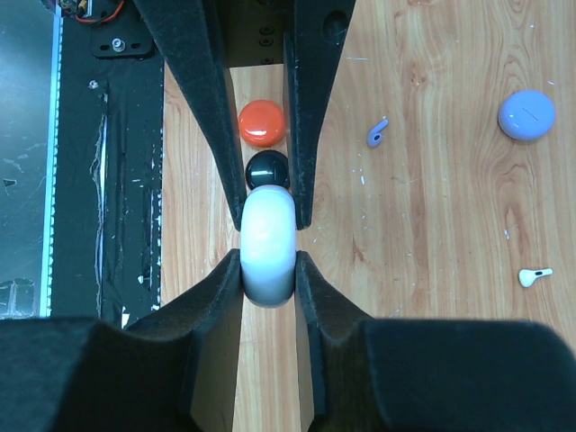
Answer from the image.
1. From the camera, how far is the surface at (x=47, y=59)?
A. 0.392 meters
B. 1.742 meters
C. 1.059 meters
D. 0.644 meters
A. 0.392 meters
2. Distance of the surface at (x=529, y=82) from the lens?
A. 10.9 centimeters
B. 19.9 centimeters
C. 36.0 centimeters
C. 36.0 centimeters
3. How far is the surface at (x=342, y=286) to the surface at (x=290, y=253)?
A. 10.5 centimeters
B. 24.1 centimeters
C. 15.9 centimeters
B. 24.1 centimeters
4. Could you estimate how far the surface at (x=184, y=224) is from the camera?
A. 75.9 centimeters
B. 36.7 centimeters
B. 36.7 centimeters
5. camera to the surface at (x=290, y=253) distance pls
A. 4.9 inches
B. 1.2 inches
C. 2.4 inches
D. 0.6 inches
A. 4.9 inches
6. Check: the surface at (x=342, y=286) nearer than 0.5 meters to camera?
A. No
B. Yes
B. Yes
